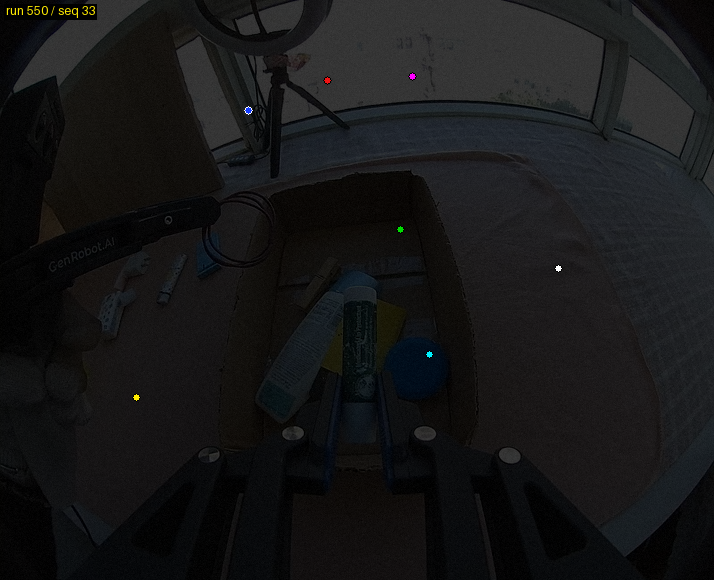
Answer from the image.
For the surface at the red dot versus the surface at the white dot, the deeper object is the surface at the red dot.
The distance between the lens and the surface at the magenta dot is 40.9cm.
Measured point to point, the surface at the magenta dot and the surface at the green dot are 41.7cm apart.
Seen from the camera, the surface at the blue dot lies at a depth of 38.9cm.
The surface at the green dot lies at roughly 29.2cm from the camera.
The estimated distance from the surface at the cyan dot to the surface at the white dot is 18.9cm.
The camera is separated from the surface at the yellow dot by 24.8cm.
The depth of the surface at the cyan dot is 20.3cm.
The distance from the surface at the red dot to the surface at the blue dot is 17.2cm.
